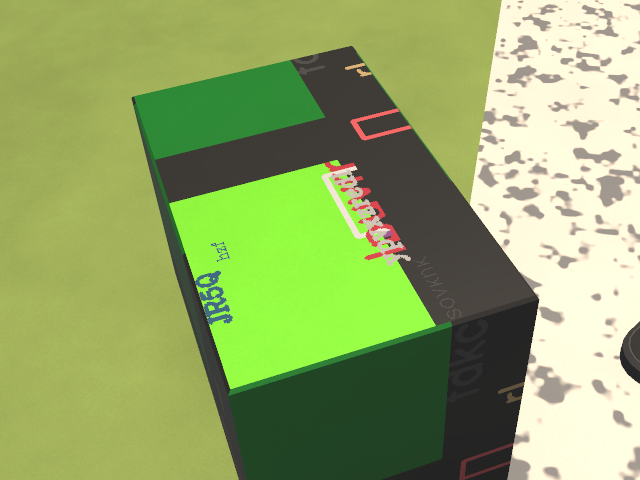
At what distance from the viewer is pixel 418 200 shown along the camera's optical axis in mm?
209

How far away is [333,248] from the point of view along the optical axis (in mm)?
199

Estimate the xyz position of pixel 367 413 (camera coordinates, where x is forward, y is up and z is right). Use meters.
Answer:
(0.191, -0.039, 0.011)

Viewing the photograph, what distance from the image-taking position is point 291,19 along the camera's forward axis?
433 mm

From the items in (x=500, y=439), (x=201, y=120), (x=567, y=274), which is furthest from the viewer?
(x=567, y=274)

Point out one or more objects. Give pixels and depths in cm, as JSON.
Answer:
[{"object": "box", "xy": [336, 278], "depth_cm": 19.2}]

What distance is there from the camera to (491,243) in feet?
0.646

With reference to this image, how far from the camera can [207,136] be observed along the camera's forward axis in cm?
23.4

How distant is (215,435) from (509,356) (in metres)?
0.100

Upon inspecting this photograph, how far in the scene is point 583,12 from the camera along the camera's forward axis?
0.421 m

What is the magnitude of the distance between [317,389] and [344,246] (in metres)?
0.037

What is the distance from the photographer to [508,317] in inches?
7.29

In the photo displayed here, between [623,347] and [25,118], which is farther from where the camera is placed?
[25,118]

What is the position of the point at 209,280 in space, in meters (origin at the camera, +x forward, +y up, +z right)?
(0.193, -0.009, -0.025)

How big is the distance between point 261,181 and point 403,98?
6.82 inches

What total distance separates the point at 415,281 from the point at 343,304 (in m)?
0.017

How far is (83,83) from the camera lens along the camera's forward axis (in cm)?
40.0

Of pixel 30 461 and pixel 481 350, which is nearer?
pixel 481 350
